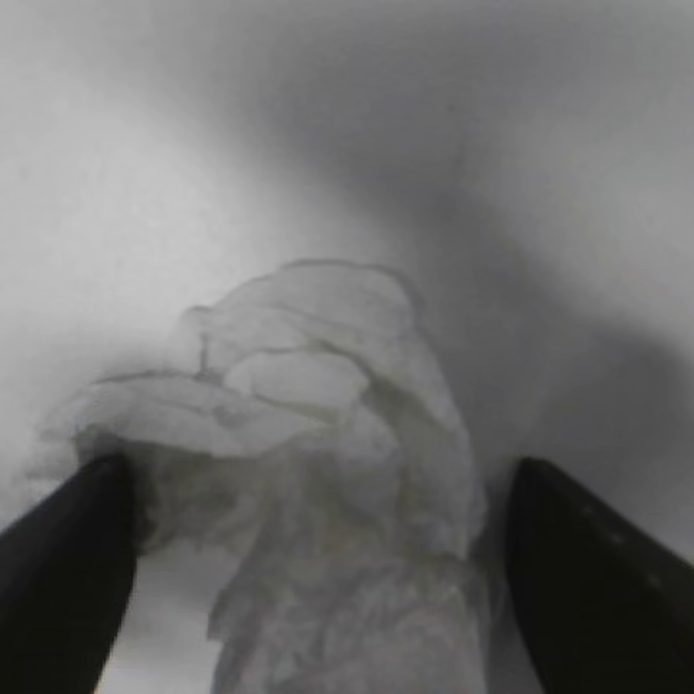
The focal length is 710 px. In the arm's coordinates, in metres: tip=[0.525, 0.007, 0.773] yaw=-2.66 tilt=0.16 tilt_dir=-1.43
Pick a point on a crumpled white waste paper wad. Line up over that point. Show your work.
Crumpled white waste paper wad: at (310, 382)
Spot straight below the gripper: (315, 510)
Offset right in the picture ≈ -0.002 m
Offset up in the picture ≈ 0.026 m
Picture right, in the arm's axes = (cos(yaw), sin(yaw)) = (cos(-2.66), sin(-2.66)) = (-0.886, -0.463)
Picture up, in the arm's axes = (-sin(yaw), cos(yaw)) = (0.463, -0.886)
Move = offset right · picture right + offset up · picture up = -0.002 · (-0.886, -0.463) + 0.026 · (0.463, -0.886) = (0.014, -0.022) m
Goal = tip + move = (0.525, 0.007) + (0.014, -0.022) = (0.539, -0.015) m
Distance to move = √(0.014² + (-0.022)²) = 0.026 m
Lined up already (within 0.02 m)? 0.026 ≥ 0.02, so no
